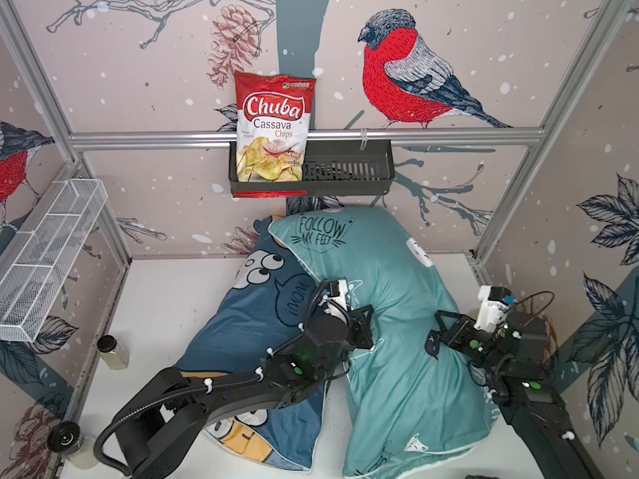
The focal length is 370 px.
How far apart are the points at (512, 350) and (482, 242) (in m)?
0.718
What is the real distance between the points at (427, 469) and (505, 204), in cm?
79.2
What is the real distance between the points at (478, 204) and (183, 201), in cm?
90.0
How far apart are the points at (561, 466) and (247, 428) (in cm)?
58.2
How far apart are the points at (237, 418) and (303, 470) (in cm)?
18.4
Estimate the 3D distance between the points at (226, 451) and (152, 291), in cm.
55.8
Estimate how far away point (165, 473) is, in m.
0.486
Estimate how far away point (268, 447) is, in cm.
82.9
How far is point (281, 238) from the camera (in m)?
0.877
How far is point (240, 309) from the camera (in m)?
0.925
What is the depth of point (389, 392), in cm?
70.7
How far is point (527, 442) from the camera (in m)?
0.541
